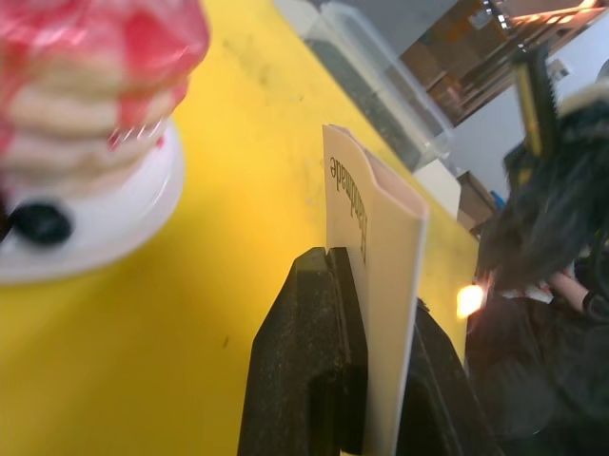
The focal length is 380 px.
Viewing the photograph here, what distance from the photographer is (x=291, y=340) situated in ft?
0.20

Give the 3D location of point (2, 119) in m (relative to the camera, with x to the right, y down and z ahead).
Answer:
(-0.069, -0.025, 0.084)

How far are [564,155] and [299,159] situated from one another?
14.8 centimetres

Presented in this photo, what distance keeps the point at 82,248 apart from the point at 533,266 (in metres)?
0.14

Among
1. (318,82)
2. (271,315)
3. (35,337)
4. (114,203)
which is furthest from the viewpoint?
(318,82)

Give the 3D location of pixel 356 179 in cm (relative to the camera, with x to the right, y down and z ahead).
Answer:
(0.9, -0.9, 6.9)

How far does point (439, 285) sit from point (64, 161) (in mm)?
259

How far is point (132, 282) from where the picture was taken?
12.6cm

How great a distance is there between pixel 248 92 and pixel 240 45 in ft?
0.18

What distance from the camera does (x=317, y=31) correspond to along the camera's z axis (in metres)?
0.40

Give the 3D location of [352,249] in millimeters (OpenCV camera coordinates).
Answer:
(9, 4, 72)

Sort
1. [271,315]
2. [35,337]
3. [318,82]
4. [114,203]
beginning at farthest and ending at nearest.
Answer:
[318,82] → [114,203] → [35,337] → [271,315]

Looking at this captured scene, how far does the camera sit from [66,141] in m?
0.10

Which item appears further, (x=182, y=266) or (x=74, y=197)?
(x=182, y=266)

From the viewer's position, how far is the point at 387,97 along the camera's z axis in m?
0.40

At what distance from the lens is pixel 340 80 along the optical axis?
0.41 metres

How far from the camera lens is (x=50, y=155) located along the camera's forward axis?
98 mm

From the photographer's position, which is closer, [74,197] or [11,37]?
[11,37]

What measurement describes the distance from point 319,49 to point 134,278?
35.4 centimetres

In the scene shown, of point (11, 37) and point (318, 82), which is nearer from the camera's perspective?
point (11, 37)

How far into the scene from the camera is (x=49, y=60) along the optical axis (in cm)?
7.9

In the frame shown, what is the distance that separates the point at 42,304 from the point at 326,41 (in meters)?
0.38

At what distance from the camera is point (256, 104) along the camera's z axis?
24.8 centimetres
